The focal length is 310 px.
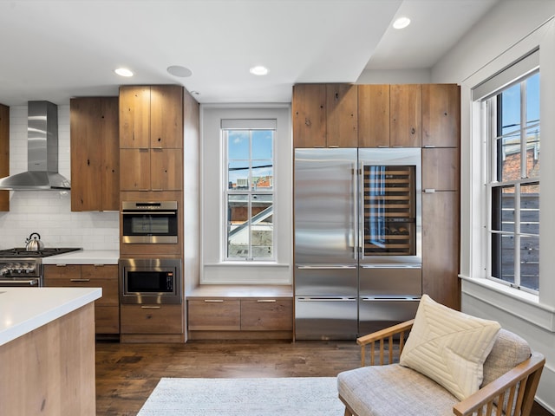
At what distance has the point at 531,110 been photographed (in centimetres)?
237

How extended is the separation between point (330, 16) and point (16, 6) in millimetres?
2004

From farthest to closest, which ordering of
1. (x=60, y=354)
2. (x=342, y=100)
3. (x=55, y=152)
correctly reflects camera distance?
(x=55, y=152)
(x=342, y=100)
(x=60, y=354)

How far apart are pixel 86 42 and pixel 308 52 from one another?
1736 millimetres

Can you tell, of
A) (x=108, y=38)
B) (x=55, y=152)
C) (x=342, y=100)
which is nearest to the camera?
(x=108, y=38)

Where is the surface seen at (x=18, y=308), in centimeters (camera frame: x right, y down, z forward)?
(-116, 45, 137)

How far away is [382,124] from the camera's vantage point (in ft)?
10.4

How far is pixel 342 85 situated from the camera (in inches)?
125

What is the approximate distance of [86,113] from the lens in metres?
3.58

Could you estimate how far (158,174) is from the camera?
3.24 metres

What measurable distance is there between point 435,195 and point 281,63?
6.65 feet

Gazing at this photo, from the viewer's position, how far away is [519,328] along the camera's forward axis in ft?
7.66

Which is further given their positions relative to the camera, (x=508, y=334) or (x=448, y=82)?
(x=448, y=82)

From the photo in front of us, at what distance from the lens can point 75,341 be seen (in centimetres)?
159

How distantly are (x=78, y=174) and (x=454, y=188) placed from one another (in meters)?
4.19

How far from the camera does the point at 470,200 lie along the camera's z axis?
2996mm

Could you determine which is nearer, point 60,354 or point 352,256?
point 60,354

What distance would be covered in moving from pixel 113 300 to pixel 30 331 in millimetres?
2116

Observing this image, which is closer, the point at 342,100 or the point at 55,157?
the point at 342,100

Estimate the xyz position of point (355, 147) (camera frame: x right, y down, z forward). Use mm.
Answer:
(801, -622, 3168)

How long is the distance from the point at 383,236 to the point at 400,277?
464 mm

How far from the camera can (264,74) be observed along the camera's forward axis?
2971mm

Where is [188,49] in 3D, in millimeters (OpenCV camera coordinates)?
(-712, -1268, 2459)
